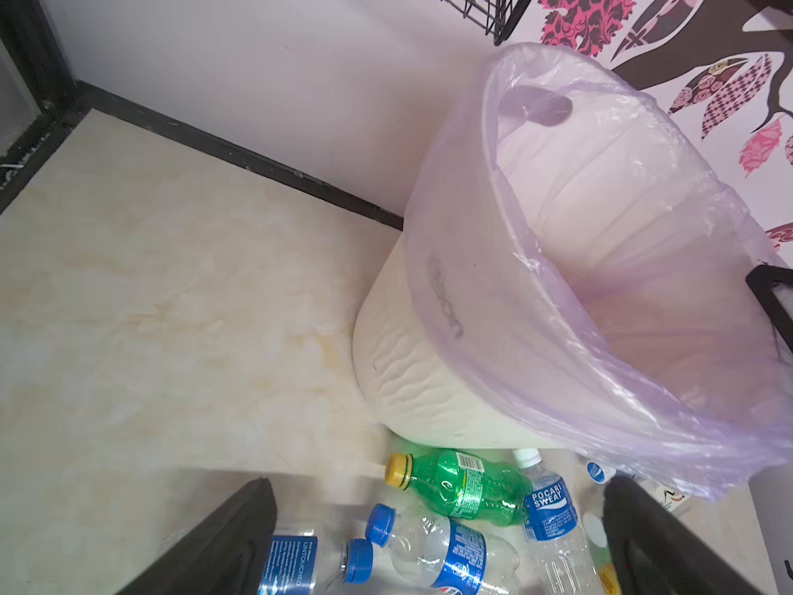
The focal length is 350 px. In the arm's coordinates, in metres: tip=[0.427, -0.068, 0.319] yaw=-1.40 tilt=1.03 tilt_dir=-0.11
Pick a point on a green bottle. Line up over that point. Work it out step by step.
Green bottle: pixel (467, 488)
Spot straight below the gripper: (298, 506)
Error right in the image ≈ 0.153 m
Error up in the image ≈ 0.013 m
Image right, in the arm's axes = (cos(yaw), sin(yaw)) = (cos(-1.40), sin(-1.40)) = (0.170, -0.985)
Image up, in the arm's axes = (-sin(yaw), cos(yaw)) = (0.985, 0.170)
Move = error right * image right + error up * image up = 0.153 * (0.170, -0.985) + 0.013 * (0.985, 0.170) = (0.039, -0.148) m
Goal = tip + move = (0.427, -0.068) + (0.039, -0.148) = (0.466, -0.216) m
Length of the move = sqrt(0.039^2 + (-0.148)^2) = 0.153 m
Lined up to begin with (within 0.02 m)? 0.153 >= 0.02, so no
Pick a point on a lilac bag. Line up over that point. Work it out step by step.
Lilac bag: pixel (582, 245)
Spot straight below the gripper: (298, 506)
Error right in the image ≈ 0.222 m
Error up in the image ≈ 0.222 m
Image right, in the arm's axes = (cos(yaw), sin(yaw)) = (cos(-1.40), sin(-1.40)) = (0.170, -0.985)
Image up, in the arm's axes = (-sin(yaw), cos(yaw)) = (0.985, 0.170)
Move = error right * image right + error up * image up = 0.222 * (0.170, -0.985) + 0.222 * (0.985, 0.170) = (0.256, -0.181) m
Goal = tip + move = (0.427, -0.068) + (0.256, -0.181) = (0.683, -0.249) m
Length of the move = sqrt(0.256^2 + (-0.181)^2) = 0.314 m
Lined up to begin with (within 0.02 m)? 0.314 >= 0.02, so no
